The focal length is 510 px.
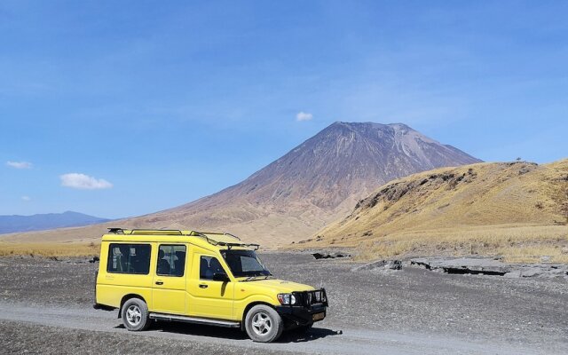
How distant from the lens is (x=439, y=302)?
18.3 metres

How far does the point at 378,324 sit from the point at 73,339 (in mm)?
7482

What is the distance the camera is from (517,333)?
12492 millimetres

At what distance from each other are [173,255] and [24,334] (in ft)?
11.7

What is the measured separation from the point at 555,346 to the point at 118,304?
9743 millimetres

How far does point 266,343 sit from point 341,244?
6703cm

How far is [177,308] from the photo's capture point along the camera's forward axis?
1133cm

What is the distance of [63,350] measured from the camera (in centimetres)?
981

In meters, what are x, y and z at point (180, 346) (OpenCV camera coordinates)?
(-1.99, 3.26, 9.81)

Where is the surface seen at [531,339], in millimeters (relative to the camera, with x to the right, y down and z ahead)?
(5658, 3708, 11664)

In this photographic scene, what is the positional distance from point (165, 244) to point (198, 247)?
0.86m

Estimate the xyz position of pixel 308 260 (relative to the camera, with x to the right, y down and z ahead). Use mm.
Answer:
(2441, 8301, 50969)

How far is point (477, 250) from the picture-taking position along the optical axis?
1722 inches

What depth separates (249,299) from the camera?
10.6 m

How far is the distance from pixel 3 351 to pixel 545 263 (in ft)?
106

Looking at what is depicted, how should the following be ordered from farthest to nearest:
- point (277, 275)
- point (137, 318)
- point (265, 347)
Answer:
point (277, 275) → point (137, 318) → point (265, 347)

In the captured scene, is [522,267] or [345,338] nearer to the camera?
[345,338]

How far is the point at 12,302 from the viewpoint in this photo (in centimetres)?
1741

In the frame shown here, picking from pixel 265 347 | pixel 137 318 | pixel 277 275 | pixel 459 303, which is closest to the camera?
pixel 265 347

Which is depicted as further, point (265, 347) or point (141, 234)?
point (141, 234)

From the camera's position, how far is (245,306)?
1068cm

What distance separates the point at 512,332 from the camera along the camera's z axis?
12617 mm
